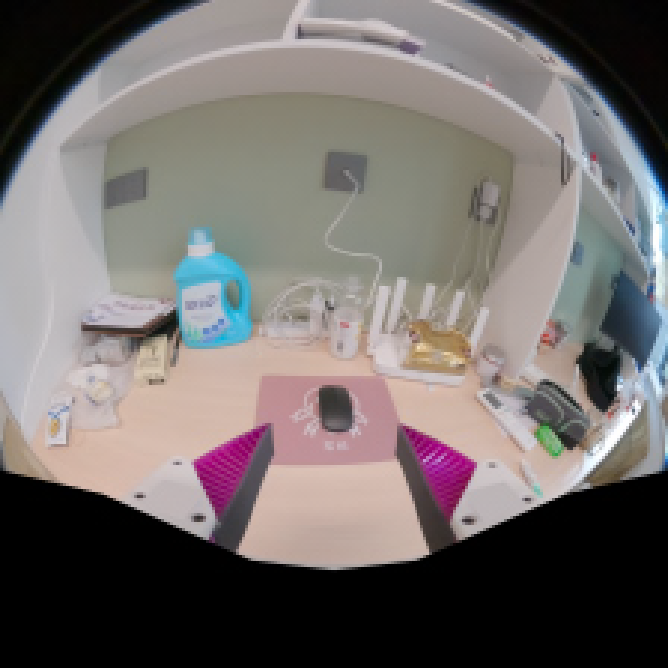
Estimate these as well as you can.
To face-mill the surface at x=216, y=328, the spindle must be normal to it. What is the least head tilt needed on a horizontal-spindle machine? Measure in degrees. 0
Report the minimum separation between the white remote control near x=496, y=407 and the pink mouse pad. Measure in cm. 20.9
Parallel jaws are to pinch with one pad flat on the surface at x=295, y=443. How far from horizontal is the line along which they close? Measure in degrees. 90
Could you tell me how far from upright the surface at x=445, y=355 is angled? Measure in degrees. 34
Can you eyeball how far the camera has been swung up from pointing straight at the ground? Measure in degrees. 57
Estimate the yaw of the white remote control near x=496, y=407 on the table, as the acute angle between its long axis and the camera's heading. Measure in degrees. 27
